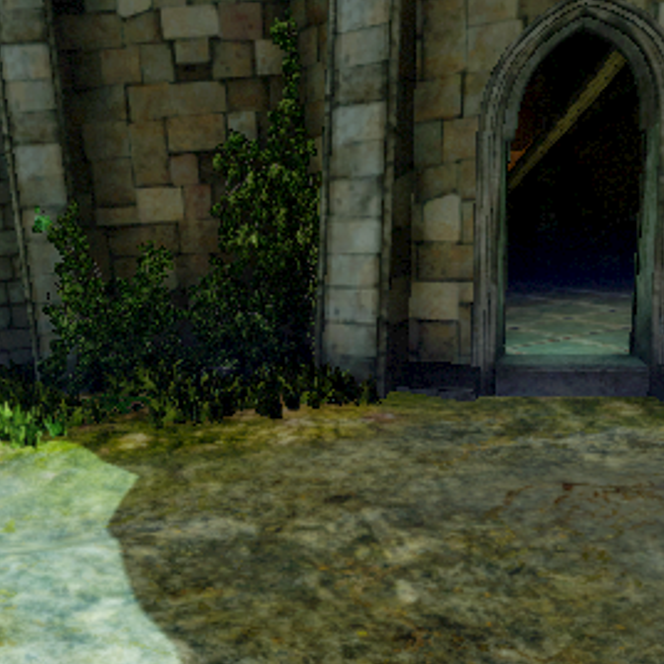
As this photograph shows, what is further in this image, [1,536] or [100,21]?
[100,21]

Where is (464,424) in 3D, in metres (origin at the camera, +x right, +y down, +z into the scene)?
(1.29, 0.99, 8.20)

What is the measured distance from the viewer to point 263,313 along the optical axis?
10822 mm

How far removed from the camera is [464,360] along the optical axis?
946cm

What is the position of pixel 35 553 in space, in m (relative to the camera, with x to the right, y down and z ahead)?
(-1.84, 1.38, 4.60)

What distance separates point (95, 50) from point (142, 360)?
3944mm

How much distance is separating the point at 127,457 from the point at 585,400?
197 inches

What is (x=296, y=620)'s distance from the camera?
4.11 meters

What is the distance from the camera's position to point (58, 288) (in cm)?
981

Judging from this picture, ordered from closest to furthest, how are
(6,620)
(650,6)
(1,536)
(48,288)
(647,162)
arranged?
(6,620), (1,536), (650,6), (647,162), (48,288)

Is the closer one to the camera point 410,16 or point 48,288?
point 410,16

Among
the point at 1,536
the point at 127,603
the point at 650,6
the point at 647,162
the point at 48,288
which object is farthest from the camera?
the point at 48,288

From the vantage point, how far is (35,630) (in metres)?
3.73

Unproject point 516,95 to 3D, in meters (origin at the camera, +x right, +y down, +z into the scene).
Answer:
(1.91, -2.48, 9.16)

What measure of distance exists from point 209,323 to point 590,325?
605cm

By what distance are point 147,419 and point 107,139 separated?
13.7ft

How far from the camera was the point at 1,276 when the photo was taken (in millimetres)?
10101

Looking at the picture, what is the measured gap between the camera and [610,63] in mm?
14779

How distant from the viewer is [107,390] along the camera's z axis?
33.0 feet

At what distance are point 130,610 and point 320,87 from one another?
25.3 feet

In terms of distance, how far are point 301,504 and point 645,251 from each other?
17.4 feet

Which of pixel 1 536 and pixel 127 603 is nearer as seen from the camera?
pixel 127 603

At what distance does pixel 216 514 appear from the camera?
584cm
